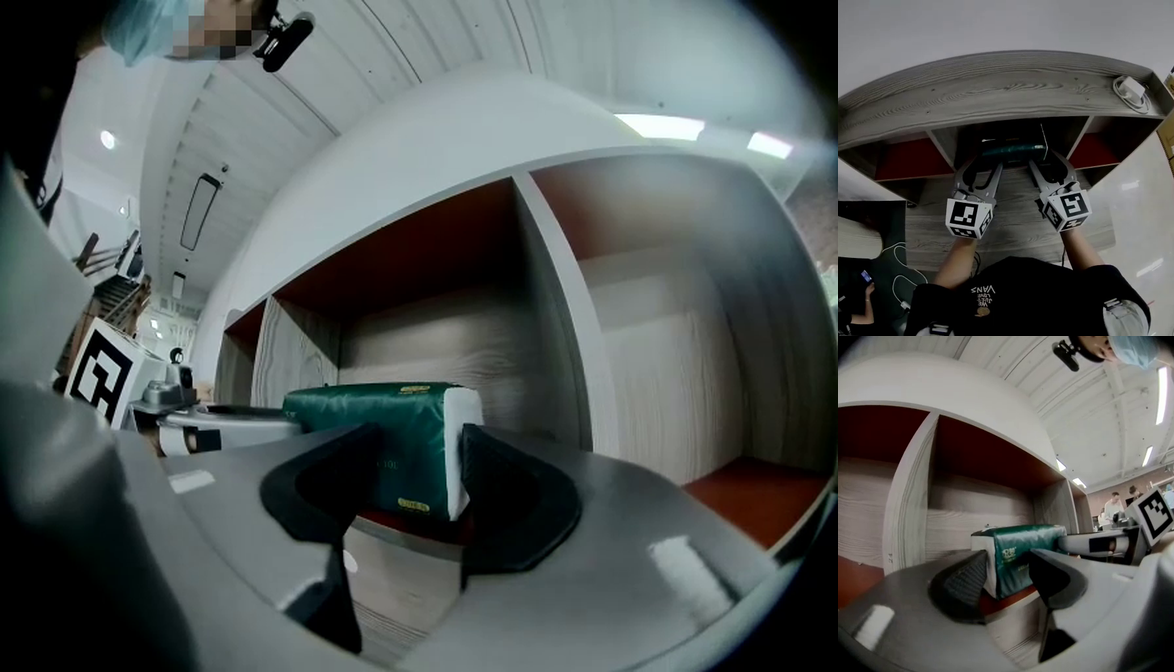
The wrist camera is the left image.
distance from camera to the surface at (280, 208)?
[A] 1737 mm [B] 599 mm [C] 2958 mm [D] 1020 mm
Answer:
[D] 1020 mm
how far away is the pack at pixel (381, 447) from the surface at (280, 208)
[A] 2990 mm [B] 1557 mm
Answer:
[B] 1557 mm
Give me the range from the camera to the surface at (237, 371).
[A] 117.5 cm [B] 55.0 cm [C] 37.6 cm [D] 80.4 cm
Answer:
[C] 37.6 cm
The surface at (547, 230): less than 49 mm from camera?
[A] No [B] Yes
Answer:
[A] No
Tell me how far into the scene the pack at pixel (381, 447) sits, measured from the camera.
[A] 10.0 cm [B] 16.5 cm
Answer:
[A] 10.0 cm
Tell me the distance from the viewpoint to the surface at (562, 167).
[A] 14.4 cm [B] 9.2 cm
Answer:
[B] 9.2 cm
